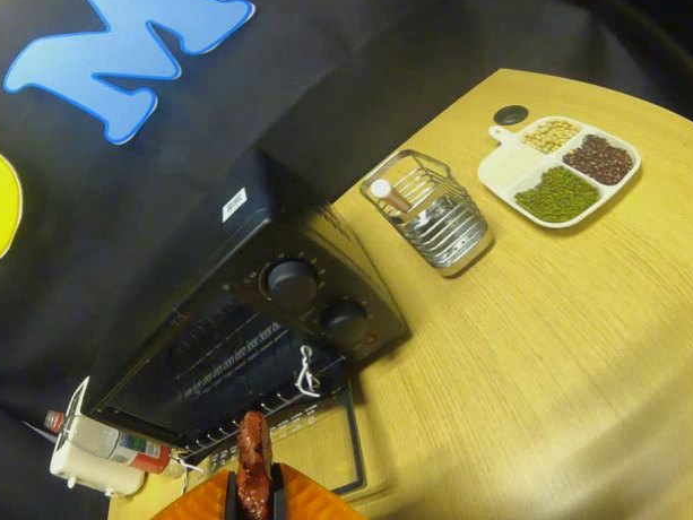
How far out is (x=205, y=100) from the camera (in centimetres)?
47.0

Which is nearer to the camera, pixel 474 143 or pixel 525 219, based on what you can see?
pixel 525 219

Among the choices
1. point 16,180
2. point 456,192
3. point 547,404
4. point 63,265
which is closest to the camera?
point 547,404

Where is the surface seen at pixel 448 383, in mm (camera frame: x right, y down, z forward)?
(91, 112, 283)

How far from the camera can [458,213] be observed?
339mm

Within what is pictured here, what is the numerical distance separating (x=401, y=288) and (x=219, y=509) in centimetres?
33.3

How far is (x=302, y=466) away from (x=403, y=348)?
0.158m

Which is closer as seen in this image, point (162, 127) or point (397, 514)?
point (397, 514)

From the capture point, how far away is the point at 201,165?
0.526 m

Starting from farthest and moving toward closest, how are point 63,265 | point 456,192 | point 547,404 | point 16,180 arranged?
point 63,265 → point 16,180 → point 456,192 → point 547,404

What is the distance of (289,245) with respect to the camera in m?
0.255

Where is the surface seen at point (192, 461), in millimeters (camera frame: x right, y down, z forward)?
(-174, 275, 343)

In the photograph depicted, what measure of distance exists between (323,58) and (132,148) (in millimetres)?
335

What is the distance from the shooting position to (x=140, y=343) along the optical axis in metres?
0.270

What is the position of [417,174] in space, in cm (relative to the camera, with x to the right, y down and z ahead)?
(8.5, -11.0, 40.1)

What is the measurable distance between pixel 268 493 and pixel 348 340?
0.700 ft

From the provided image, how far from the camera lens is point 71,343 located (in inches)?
23.67

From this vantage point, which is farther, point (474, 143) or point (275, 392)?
point (474, 143)

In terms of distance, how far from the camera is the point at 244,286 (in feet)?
0.857

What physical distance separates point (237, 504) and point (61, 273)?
2.235 feet

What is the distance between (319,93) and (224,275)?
0.398 m

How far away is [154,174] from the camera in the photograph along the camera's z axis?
0.513 m

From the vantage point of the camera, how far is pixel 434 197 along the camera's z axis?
0.966 ft
